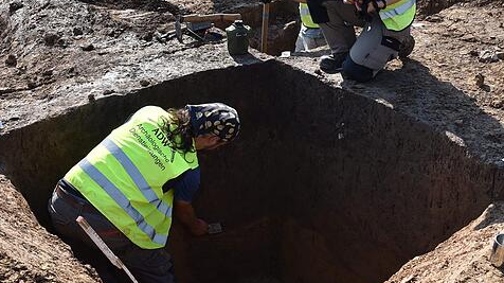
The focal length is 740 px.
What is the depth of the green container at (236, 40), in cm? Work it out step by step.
Edges: (237, 20), (237, 56)
Actual size ≈ 27.0 cm
Size in the image = 56 - 20 = 36 px
Depth = focal length × actual size / size in the image = 740 × 27.0 / 36 = 555.0 cm
